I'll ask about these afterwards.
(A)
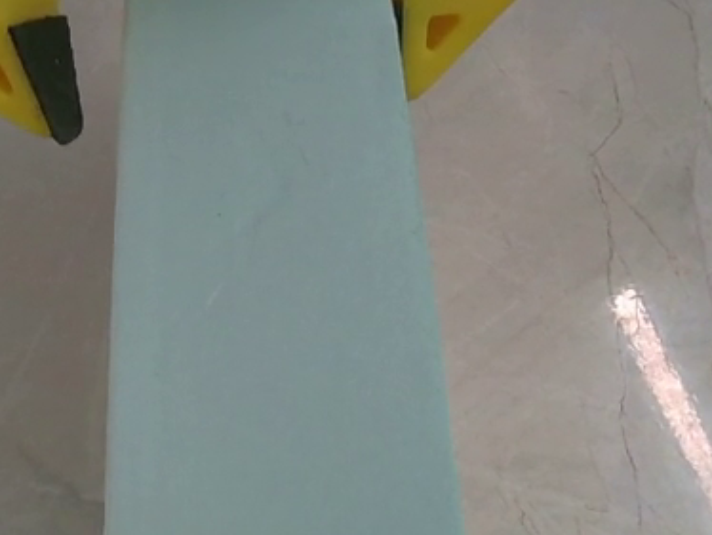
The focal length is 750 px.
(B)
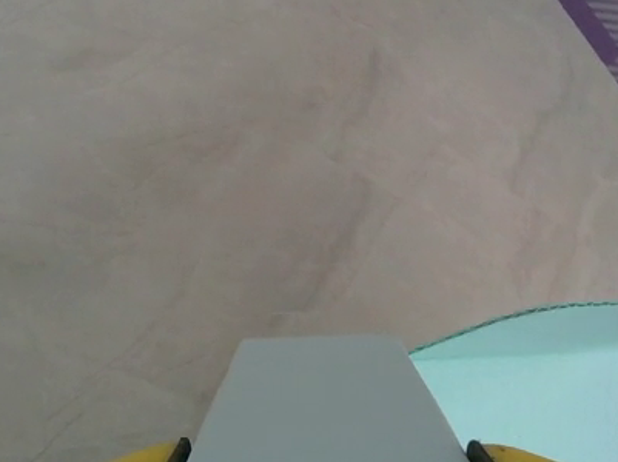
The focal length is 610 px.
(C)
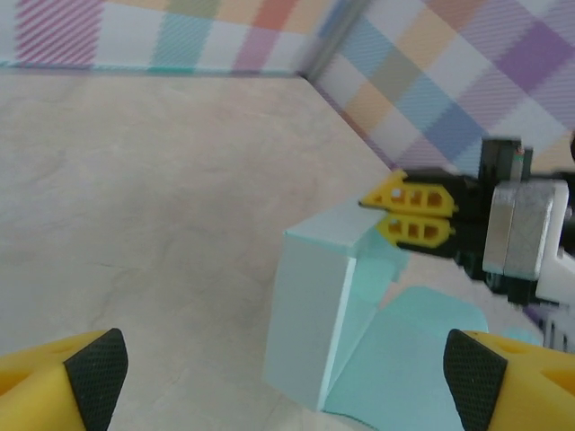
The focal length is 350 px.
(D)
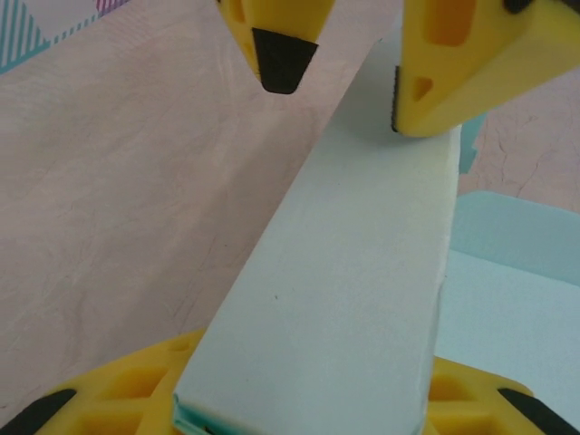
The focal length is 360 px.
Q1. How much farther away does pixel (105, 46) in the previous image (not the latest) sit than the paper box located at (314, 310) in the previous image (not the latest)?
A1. Around 27.4cm, I think.

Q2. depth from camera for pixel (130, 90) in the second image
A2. That's 29.1cm.

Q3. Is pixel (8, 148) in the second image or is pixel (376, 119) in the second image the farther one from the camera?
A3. My answer is pixel (376, 119) in the second image.

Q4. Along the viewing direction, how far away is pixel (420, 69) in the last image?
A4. Maybe 7.3cm.

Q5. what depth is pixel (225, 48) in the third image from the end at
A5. Approximately 32.9cm.

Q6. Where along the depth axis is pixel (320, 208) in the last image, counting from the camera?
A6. Roughly 7.9cm.

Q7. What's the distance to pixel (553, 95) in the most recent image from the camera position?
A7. It's 30.2cm away.

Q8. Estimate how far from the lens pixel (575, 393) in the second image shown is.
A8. Roughly 16.3cm from the viewpoint.

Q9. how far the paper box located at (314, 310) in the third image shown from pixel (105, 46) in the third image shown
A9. Approximately 46.5cm.

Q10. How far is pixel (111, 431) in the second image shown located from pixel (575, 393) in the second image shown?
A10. 16.7cm or so.

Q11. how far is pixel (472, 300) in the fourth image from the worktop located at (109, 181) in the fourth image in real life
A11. It comes to 24.4cm.

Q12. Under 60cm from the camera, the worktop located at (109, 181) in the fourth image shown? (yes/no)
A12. Yes

